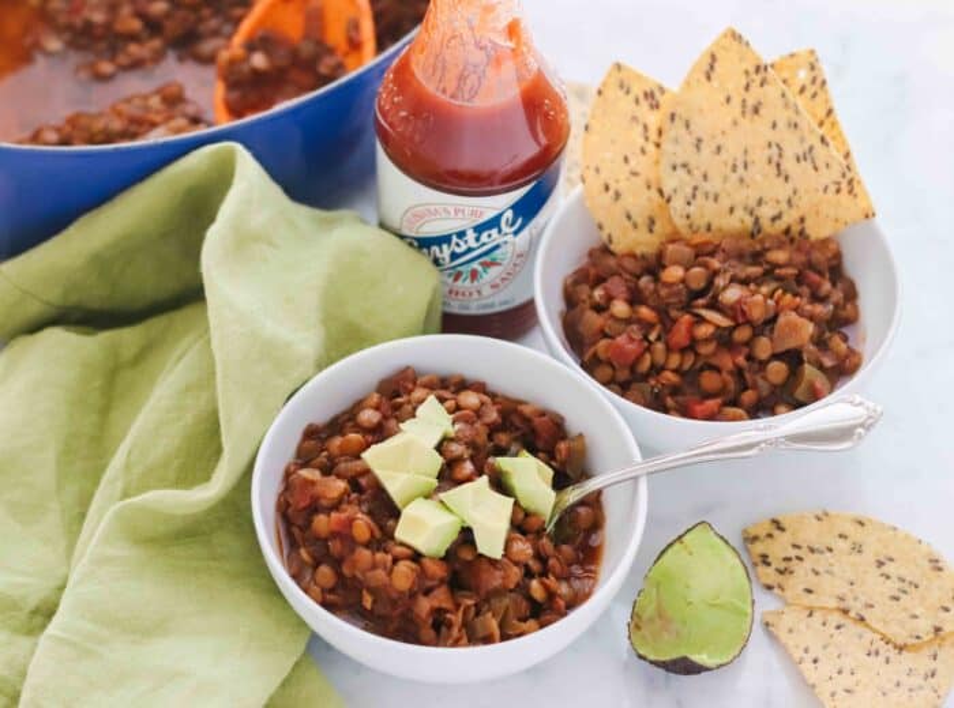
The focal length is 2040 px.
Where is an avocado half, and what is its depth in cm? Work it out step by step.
Pixel: (694, 605)
Edges: (672, 673), (714, 530)
Span in pixels = √((714 − 672)² + (673 − 530)²) = 149 px
True span ≈ 4.6 cm
Distance = focal length × true span / span in pixels = 2040 × 4.6 / 149 = 63.0 cm
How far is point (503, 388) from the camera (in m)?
0.67
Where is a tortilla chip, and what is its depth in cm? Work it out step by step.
Pixel: (750, 155)
Edges: (684, 82), (832, 234)
Span in pixels = √((832 − 684)² + (234 − 82)²) = 212 px
True span ≈ 7.0 cm
Distance = focal length × true span / span in pixels = 2040 × 7.0 / 212 = 67.4 cm
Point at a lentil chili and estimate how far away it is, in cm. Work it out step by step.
Pixel: (462, 577)
Edges: (280, 496), (598, 550)
Span in pixels = √((598 − 280)² + (550 − 496)²) = 323 px
True span ≈ 9.8 cm
Distance = focal length × true span / span in pixels = 2040 × 9.8 / 323 = 61.9 cm
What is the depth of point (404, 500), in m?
0.61
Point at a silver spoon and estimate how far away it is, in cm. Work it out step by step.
Pixel: (746, 443)
Edges: (558, 497), (879, 410)
Span in pixels = √((879 − 558)² + (497 − 410)²) = 333 px
True span ≈ 10.4 cm
Distance = focal length × true span / span in pixels = 2040 × 10.4 / 333 = 63.7 cm
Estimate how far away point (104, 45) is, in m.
0.78
